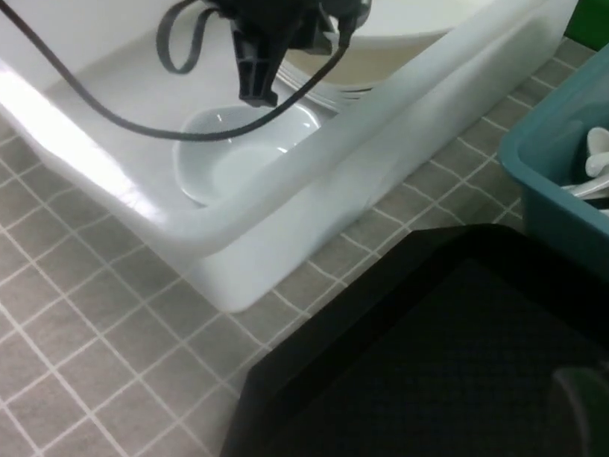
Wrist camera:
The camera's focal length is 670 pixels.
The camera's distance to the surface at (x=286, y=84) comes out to 659 mm.
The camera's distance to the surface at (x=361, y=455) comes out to 439 mm.
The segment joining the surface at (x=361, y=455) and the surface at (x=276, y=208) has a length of 172 mm.
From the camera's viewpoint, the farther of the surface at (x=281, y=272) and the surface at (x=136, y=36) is the surface at (x=136, y=36).
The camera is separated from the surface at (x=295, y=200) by 453 mm.
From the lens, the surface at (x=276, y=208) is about 411 mm away.
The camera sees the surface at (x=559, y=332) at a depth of 487 mm.
